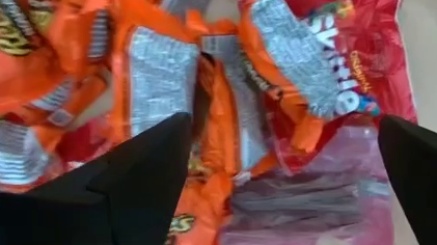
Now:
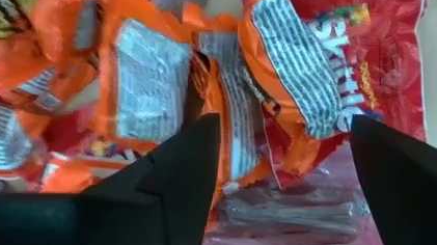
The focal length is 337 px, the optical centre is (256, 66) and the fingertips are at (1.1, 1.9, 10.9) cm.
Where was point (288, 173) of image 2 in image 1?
[294, 162]
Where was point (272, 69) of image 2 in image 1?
[272, 61]
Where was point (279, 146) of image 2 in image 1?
[283, 138]
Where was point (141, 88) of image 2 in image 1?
[153, 91]
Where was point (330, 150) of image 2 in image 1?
[331, 134]
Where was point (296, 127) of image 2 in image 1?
[299, 108]
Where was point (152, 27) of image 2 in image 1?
[160, 32]
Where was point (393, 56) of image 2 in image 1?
[379, 43]
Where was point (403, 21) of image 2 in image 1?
[384, 11]
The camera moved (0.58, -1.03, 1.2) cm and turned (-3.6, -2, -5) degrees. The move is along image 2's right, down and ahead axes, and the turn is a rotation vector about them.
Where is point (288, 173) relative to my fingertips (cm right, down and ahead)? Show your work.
Match in image 1: (294, 162)
Lens distortion: small
Without the rotation = (294, 162) rotated by (3.6, 2, 5) degrees = (298, 143)
Disparity in y = 143 − 173 = -30 px
Pixels from centre = 143 − 66 = 77 px
Depth = (focal length × move down − pixels from centre × move ahead) ÷ disparity = (337 × (-1.03) − 77 × 1.2) ÷ (-30) = (-347.11 − 92.4) ÷ (-30) = -439.51 ÷ (-30) = 14.7 cm
Right of the camera = (x − centre x) × depth ÷ focal length = (288 − 256) × 14.7 ÷ 337 = 1.4 cm
Down from the camera = (y − centre y) × depth ÷ focal length = (173 − 66) × 14.7 ÷ 337 = 4.7 cm
From the fingertips = (right, down, depth) − fingertips = (1.4, 4.7, 14.7) − (1.1, 1.9, 10.9) = (0.3, 2.8, 3.8) cm
If I closed now, would that point be between the fingertips? no
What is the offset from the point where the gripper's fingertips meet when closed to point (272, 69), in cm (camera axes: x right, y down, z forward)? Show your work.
Match in image 1: (272, 61)
Lens distortion: small
Without the rotation = (272, 61) rotated by (3.6, 2, 5) degrees = (285, 42)
Disparity in y = 42 − 69 = -27 px
Pixels from centre = 42 − 66 = -24 px
Depth = (focal length × move down − pixels from centre × move ahead) ÷ disparity = (337 × (-1.03) − (-24) × 1.2) ÷ (-27) = (-347.11 − (-28.8)) ÷ (-27) = -318.31 ÷ (-27) = 11.8 cm
Right of the camera = (x − centre x) × depth ÷ focal length = (272 − 256) × 11.8 ÷ 337 = 0.6 cm
Down from the camera = (y − centre y) × depth ÷ focal length = (69 − 66) × 11.8 ÷ 337 = 0.1 cm
From the fingertips = (right, down, depth) − fingertips = (0.6, 0.1, 11.8) − (1.1, 1.9, 10.9) = (-0.5, -1.8, 0.9) cm
If I closed now, would that point be between the fingertips? maybe
